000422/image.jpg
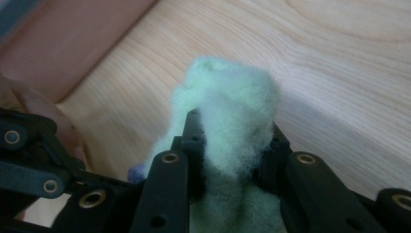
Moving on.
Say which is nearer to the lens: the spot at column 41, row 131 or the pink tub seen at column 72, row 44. the spot at column 41, row 131
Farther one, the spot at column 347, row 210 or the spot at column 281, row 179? the spot at column 281, row 179
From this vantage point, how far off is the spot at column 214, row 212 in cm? 7.5 centimeters
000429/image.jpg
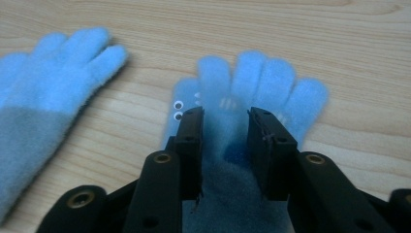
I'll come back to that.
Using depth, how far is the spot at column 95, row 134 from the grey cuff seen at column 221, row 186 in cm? 8.0 centimeters
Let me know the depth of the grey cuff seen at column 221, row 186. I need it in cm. 8.6 centimeters
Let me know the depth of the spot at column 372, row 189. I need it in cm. 10.1 centimeters
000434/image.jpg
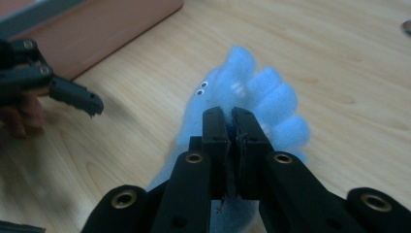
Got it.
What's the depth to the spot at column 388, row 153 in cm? 18.8 centimeters
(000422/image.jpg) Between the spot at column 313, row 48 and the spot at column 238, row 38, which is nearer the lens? the spot at column 313, row 48
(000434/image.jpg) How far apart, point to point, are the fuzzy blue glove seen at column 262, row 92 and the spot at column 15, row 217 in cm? 21.9 centimeters
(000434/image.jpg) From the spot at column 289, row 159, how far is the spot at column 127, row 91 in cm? 20.8 centimeters
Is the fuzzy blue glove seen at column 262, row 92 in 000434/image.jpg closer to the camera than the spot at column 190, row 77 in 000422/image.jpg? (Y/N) N
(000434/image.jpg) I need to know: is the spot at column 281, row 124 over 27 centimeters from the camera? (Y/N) N
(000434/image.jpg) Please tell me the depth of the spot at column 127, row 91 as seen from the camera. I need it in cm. 23.8 centimeters
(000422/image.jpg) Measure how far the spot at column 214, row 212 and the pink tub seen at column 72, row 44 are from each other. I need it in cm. 21.3 centimeters
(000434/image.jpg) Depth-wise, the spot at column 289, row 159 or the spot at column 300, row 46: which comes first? the spot at column 289, row 159
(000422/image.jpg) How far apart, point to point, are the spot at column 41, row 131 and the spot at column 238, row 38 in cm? 14.3 centimeters
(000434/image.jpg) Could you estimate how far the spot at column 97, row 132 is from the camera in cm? 21.1 centimeters
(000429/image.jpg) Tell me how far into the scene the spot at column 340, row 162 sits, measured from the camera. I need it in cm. 10.9 centimeters
